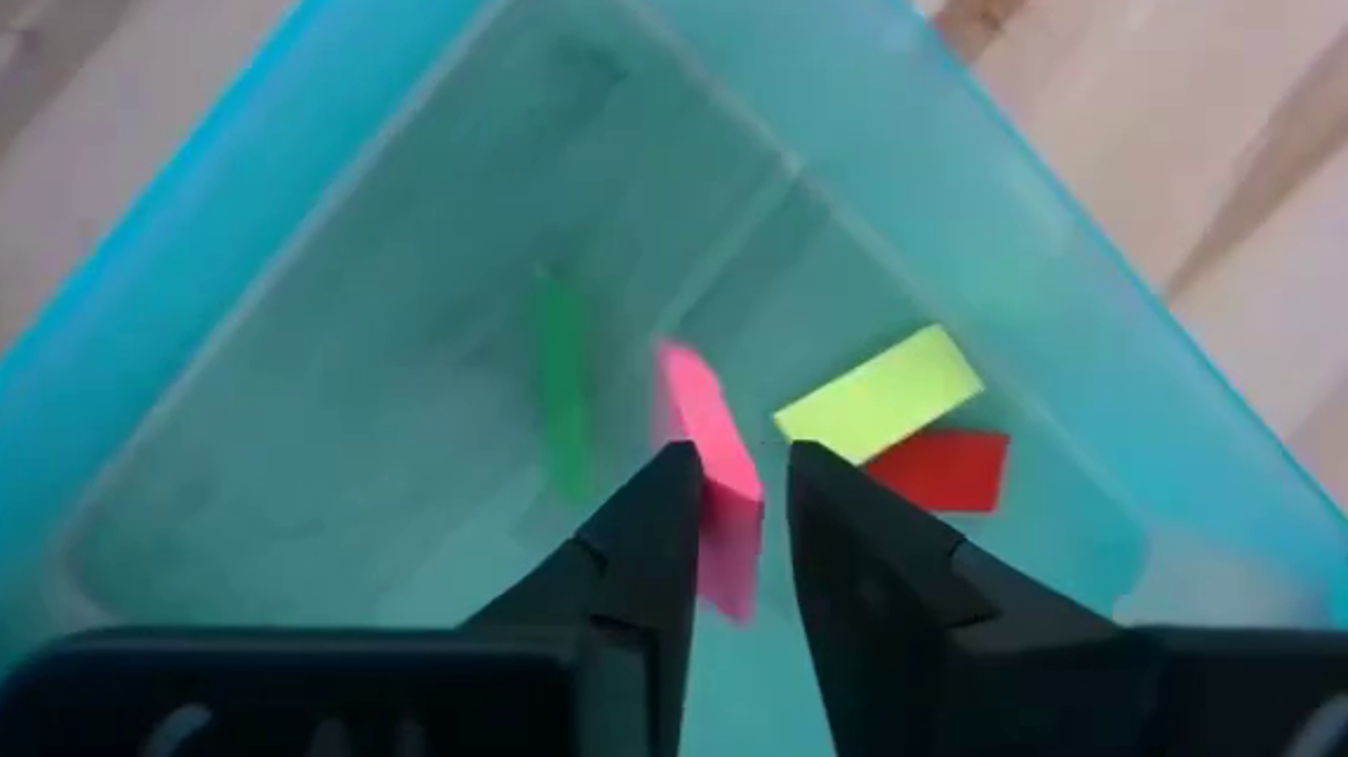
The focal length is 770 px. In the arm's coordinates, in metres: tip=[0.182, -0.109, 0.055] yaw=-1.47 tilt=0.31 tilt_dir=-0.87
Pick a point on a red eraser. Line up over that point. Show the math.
Red eraser: pixel (939, 471)
Going straight down, the gripper lands at: (648, 376)
Gap right in the picture ≈ 0.077 m
Gap up in the picture ≈ -0.028 m
Picture right, in the arm's axes = (cos(yaw), sin(yaw)) = (cos(-1.47), sin(-1.47)) = (0.101, -0.995)
Picture up, in the arm's axes = (-sin(yaw), cos(yaw)) = (0.995, 0.101)
Move = gap right × picture right + gap up × picture up = 0.077 × (0.101, -0.995) + (-0.028) × (0.995, 0.101) = (-0.020, -0.079) m
Target = tip + move = (0.182, -0.109) + (-0.020, -0.079) = (0.162, -0.188) m
Length of the move = √((-0.020)² + (-0.079)²) = 0.081 m
Lined up before moving (within 0.02 m)? 0.081 ≥ 0.02, so no
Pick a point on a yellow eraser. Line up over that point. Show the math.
Yellow eraser: pixel (881, 389)
Going straight down, the gripper lands at: (648, 376)
Gap right in the picture ≈ 0.055 m
Gap up in the picture ≈ -0.004 m
Picture right, in the arm's axes = (cos(yaw), sin(yaw)) = (cos(-1.47), sin(-1.47)) = (0.101, -0.995)
Picture up, in the arm's axes = (-sin(yaw), cos(yaw)) = (0.995, 0.101)
Move = gap right × picture right + gap up × picture up = 0.055 × (0.101, -0.995) + (-0.004) × (0.995, 0.101) = (0.002, -0.055) m
Target = tip + move = (0.182, -0.109) + (0.002, -0.055) = (0.184, -0.164) m
Length of the move = √(0.002² + (-0.055)²) = 0.055 m
Lined up before moving (within 0.02 m)? 0.055 ≥ 0.02, so no
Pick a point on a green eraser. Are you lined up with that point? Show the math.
Green eraser: pixel (563, 382)
Going straight down, the gripper lands at: (648, 376)
Gap right in the picture ≈ -0.019 m
Gap up in the picture ≈ 0.000 m
Picture right, in the arm's axes = (cos(yaw), sin(yaw)) = (cos(-1.47), sin(-1.47)) = (0.101, -0.995)
Picture up, in the arm's axes = (-sin(yaw), cos(yaw)) = (0.995, 0.101)
Move = gap right × picture right + gap up × picture up = -0.019 × (0.101, -0.995) + 0.000 × (0.995, 0.101) = (-0.002, 0.019) m
Target = tip + move = (0.182, -0.109) + (-0.002, 0.019) = (0.180, -0.090) m
Length of the move = √((-0.002)² + 0.019²) = 0.019 m
Lined up (within 0.02 m)? 0.019 < 0.02, so yes
